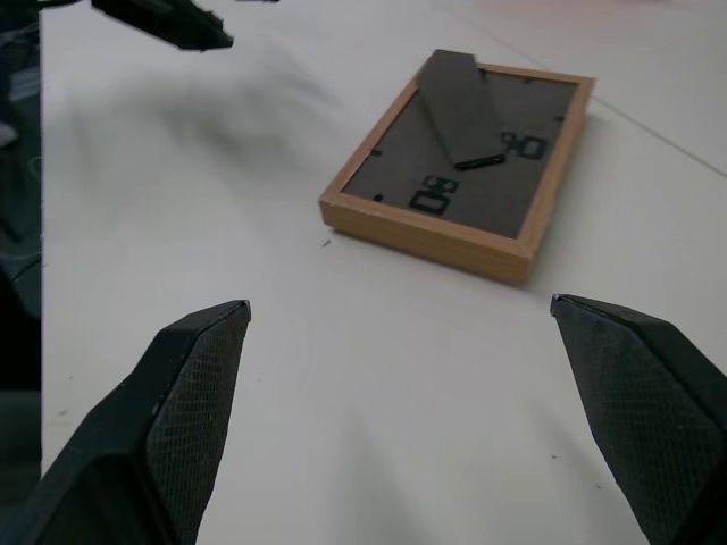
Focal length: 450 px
Question: Find the distance between the surface at (410, 110) and the camera. In cm, please. Roughly is fine. Write numbers in words.
Answer: Twenty-eight centimetres.

Question: Which is nearer to the camera, would you say: the surface at (670, 161) or the surface at (667, 325)?
Answer: The surface at (667, 325).

Question: Tell me the distance from the viewpoint to the surface at (144, 375). In cm, please. Roughly is fine. Write numbers in words.
Answer: Seven centimetres.

